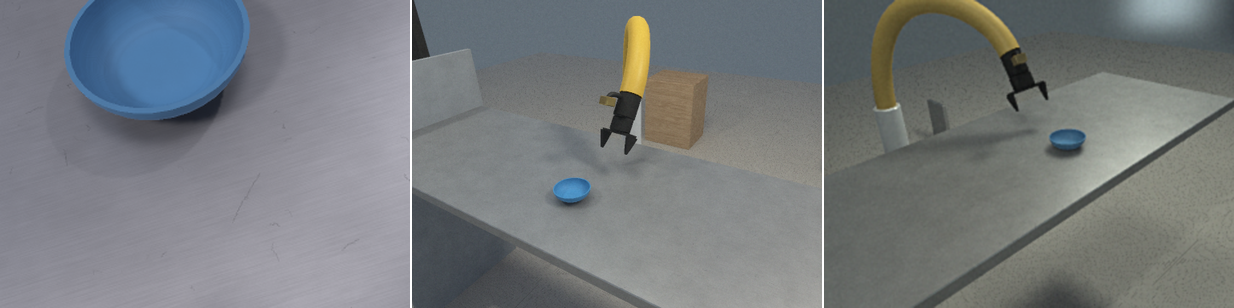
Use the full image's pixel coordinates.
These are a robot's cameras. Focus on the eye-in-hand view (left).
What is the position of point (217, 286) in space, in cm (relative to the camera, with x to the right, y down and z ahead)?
(0.5, 5.9, 18.9)

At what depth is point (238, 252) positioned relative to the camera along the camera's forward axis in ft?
0.640

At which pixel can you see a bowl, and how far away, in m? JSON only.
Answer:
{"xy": [157, 43], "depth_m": 0.256}

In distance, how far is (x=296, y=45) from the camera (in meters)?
0.249

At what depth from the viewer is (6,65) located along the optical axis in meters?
0.267

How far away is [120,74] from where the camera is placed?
0.248 metres

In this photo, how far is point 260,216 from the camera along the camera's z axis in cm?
20.2

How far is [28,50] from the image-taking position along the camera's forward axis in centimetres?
27.1

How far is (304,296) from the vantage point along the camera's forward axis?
0.600 feet

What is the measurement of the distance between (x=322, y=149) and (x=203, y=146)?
0.059 meters

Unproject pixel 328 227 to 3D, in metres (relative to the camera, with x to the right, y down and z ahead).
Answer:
(0.056, 0.033, 0.196)

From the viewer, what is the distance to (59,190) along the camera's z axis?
220 mm
